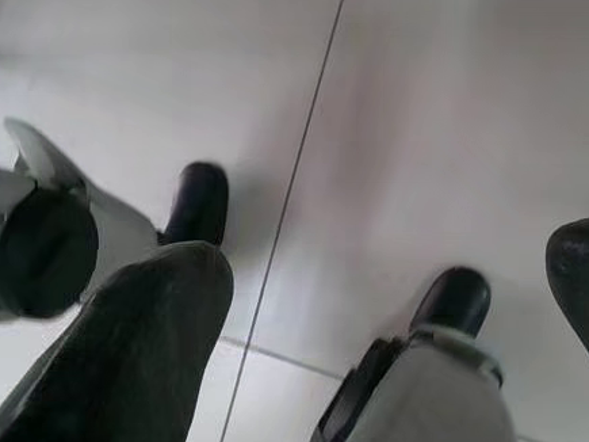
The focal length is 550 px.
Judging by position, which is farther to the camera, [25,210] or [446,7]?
[446,7]

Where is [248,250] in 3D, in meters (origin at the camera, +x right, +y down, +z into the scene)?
(-0.055, 0.035, 0.671)

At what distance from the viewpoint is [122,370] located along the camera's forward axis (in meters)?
0.067

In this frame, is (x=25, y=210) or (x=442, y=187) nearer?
(x=25, y=210)

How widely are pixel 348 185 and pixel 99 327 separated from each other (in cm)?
57.7

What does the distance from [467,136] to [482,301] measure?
0.608 ft

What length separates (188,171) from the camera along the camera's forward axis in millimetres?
682

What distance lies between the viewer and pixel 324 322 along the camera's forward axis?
644 millimetres

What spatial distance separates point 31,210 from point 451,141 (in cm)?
43.8

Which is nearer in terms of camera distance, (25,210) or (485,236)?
(25,210)

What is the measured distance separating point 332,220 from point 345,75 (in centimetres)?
17.3

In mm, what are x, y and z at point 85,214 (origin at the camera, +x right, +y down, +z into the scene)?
(-137, -4, 374)

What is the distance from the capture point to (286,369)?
655mm

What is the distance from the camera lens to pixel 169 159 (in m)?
0.701

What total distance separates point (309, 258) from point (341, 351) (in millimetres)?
115

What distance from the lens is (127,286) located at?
0.257 ft

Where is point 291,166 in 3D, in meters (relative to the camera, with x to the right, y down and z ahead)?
(-0.002, -0.066, 0.657)

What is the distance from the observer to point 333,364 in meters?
0.640

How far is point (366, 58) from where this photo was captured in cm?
63.3

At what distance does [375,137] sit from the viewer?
63.0cm

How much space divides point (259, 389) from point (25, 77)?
1.708 feet
